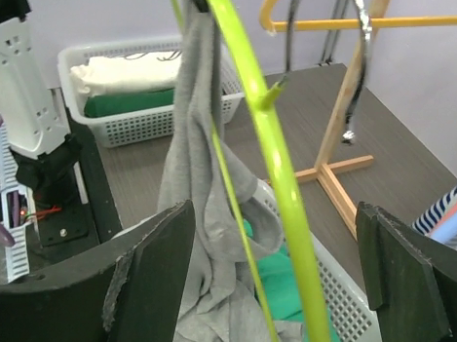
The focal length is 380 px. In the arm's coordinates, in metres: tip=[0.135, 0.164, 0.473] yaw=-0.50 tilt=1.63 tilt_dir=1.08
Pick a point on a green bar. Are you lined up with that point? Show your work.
Green bar: pixel (263, 118)
Going straight down, the gripper lands: below the image
Offset right in the image ~ -0.009 m
Offset up in the image ~ 0.041 m
Image right, in the arm's axes = (cos(yaw), sin(yaw)) = (cos(-0.50), sin(-0.50)) = (0.878, -0.479)
Image up, in the arm's axes = (-sin(yaw), cos(yaw)) = (0.479, 0.878)
Move = offset right * image right + offset up * image up = -0.009 * (0.878, -0.479) + 0.041 * (0.479, 0.878) = (0.012, 0.040) m
New position = tip + move = (0.135, 0.164) + (0.012, 0.040) = (0.147, 0.204) m
Length of the move = sqrt(0.012**2 + 0.040**2) = 0.042 m
Lined up (within 0.02 m)? 0.042 >= 0.02, so no
